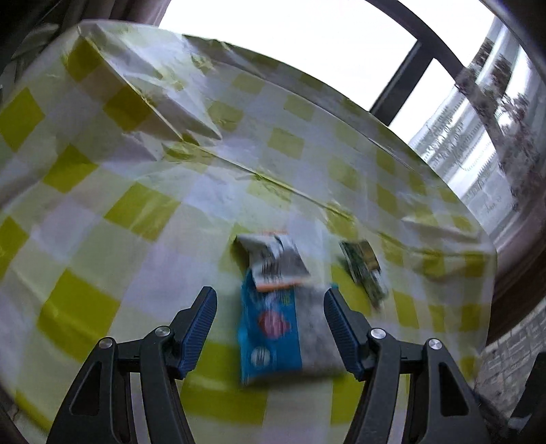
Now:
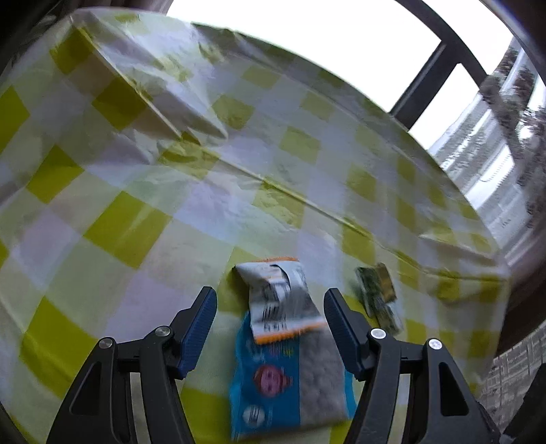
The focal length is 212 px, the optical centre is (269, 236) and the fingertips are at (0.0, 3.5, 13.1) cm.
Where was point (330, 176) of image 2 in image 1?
[313, 168]
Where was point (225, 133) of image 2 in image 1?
[219, 134]
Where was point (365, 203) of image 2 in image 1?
[347, 191]
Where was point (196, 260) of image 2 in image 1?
[203, 233]
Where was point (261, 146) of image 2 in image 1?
[251, 144]
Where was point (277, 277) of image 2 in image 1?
[271, 241]
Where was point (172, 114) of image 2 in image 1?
[173, 118]
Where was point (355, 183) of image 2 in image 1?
[337, 174]
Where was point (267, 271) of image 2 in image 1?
[263, 238]
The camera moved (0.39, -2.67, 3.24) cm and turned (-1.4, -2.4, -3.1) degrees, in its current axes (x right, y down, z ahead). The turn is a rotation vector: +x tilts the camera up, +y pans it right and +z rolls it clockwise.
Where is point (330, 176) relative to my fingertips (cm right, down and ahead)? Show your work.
Same point in image 1: (313, 168)
Lens distortion: small
Corrected for the turn = (313, 168) rotated by (1.4, 2.4, 3.1) degrees = (327, 164)
Shift in y = 164 - 176 = -12 px
Pixels from centre = 164 - 236 = -72 px
Depth = (focal length * move down - pixels from centre * move ahead) / shift = (212 * (-2.67) - (-72) * 3.24) / (-12) = (-566.04 - (-233.28)) / (-12) = -332.76 / (-12) = 27.7 cm
Right of the camera ~ 8.5 cm
Down from the camera ~ -8.4 cm
From the fingertips = (right, down, depth) - fingertips = (8.5, -8.4, 27.7) - (0.0, 3.5, 13.1) = (8.5, -11.9, 14.6) cm
If I closed now, would that point be between the fingertips? no
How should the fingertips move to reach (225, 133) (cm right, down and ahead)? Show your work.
Same point in image 1: (219, 134)
Lens distortion: too large to triangulate
Depth ~ 24.7 cm
Right of the camera ~ -5.7 cm
Down from the camera ~ -13.4 cm
From the fingertips = (right, down, depth) - fingertips = (-5.7, -13.4, 24.7) - (0.0, 3.5, 13.1) = (-5.7, -16.9, 11.6) cm
If I closed now, would that point be between the fingertips? no
